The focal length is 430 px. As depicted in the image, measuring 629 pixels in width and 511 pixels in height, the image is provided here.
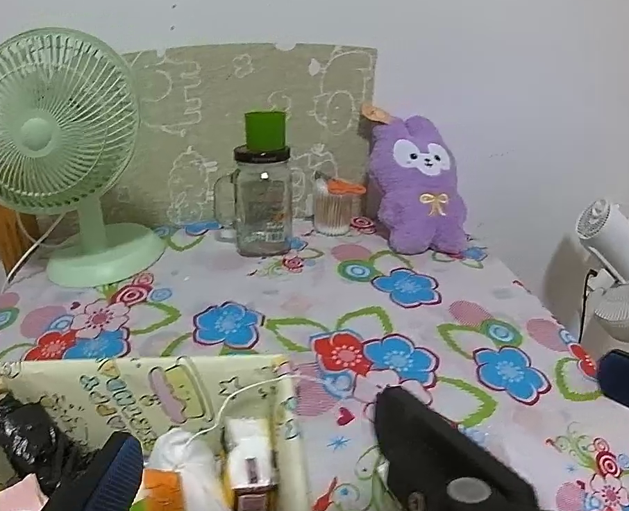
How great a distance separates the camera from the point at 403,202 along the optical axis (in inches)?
23.23

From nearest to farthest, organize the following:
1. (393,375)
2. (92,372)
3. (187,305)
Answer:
(92,372)
(393,375)
(187,305)

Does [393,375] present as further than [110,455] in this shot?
Yes

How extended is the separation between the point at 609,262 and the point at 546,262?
18.8cm

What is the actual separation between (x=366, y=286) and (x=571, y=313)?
729 millimetres

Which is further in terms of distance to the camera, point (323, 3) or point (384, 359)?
point (323, 3)

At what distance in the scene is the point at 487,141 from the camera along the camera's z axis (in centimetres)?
70.9

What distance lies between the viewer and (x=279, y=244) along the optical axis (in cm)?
56.3

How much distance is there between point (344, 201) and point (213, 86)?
262 mm

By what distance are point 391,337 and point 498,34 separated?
0.57 meters

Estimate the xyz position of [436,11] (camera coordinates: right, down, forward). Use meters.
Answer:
(0.202, -0.403, 0.595)

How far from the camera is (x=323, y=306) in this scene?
1.522 feet

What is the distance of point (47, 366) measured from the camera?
0.699ft

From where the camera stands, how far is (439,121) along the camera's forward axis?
0.68 meters

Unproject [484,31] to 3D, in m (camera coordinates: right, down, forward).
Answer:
(0.292, -0.391, 0.618)

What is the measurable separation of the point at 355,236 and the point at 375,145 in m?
0.14

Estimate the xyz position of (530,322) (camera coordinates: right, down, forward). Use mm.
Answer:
(258, 70, 457)

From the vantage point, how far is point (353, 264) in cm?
55.8

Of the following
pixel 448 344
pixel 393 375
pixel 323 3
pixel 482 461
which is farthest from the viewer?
pixel 323 3

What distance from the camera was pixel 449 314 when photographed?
1.520 ft

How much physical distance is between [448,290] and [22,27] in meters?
0.73

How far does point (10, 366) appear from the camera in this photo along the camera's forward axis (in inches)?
8.21

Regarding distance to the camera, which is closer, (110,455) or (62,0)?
(110,455)
